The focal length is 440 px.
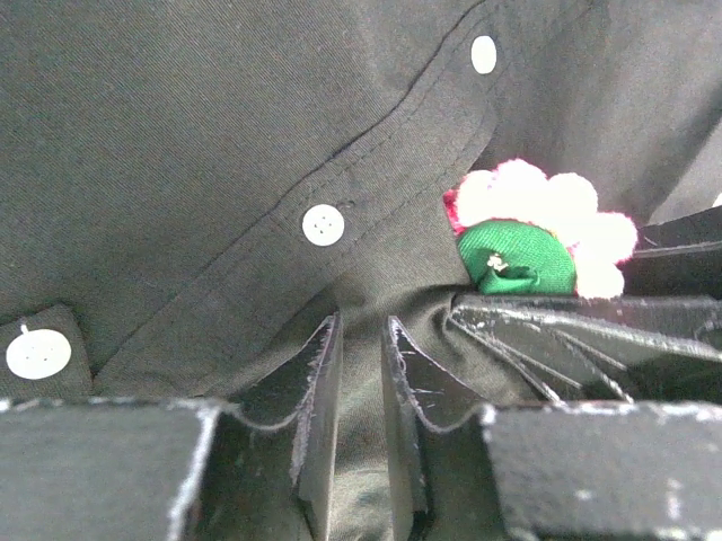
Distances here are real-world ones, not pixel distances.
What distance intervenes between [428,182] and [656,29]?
0.510 ft

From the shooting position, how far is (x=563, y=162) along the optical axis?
19.4 centimetres

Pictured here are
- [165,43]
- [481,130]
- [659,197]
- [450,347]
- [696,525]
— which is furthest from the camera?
[659,197]

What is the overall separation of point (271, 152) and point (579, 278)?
10.3 centimetres

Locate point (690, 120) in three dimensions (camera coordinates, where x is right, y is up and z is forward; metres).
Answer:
(0.184, 0.087, 0.245)

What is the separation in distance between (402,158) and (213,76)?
2.23 inches

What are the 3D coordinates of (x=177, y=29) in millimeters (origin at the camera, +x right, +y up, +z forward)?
(-40, 53, 94)

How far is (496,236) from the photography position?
144mm

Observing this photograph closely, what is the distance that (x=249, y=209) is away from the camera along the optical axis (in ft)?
0.38

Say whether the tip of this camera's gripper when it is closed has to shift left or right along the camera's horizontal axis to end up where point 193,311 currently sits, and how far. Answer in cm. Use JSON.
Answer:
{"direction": "left", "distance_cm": 4.3}

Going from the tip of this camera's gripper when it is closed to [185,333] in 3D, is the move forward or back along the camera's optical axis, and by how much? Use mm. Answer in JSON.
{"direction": "back", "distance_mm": 33}

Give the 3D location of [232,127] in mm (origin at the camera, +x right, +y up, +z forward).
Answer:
(-32, 36, 107)

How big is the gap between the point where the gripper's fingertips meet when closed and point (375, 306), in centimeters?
0.9

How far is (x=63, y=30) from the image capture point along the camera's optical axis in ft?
0.27

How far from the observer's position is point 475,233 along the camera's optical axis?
0.15 metres

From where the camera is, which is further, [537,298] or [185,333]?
[537,298]

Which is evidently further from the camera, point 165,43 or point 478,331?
point 478,331

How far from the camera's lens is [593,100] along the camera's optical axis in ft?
0.63

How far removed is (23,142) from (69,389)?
0.06 metres

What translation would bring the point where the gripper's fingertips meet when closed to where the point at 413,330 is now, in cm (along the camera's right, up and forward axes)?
(2.0, -0.3, 1.2)

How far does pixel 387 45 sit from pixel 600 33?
11.3 cm

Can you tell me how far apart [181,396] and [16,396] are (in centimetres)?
3.7

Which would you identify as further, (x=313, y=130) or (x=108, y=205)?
(x=313, y=130)

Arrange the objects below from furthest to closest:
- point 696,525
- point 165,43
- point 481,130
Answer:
point 481,130, point 165,43, point 696,525

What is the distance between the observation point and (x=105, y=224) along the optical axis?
0.10m

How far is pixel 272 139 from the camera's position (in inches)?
4.47

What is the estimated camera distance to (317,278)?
0.13 m
